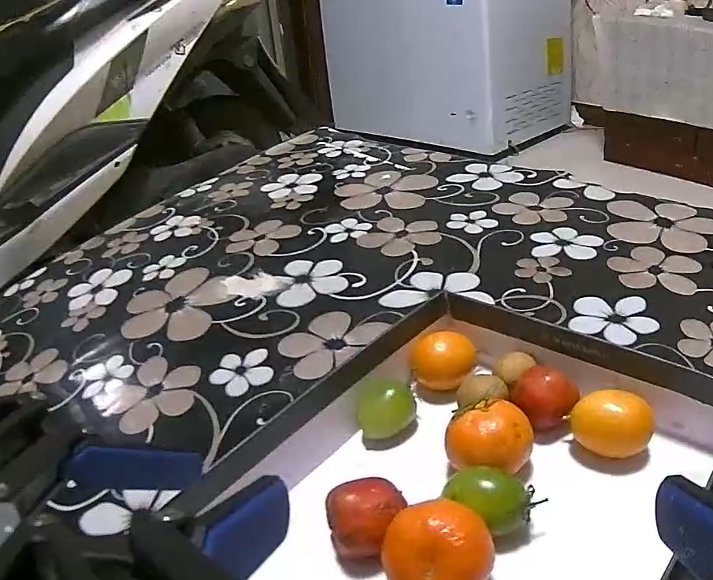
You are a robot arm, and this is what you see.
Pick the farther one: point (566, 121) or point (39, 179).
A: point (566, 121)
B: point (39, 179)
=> A
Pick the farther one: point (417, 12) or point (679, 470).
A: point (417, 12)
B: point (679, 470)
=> A
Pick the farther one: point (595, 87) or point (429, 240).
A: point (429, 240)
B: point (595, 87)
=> B
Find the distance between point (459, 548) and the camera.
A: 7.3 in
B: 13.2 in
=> A
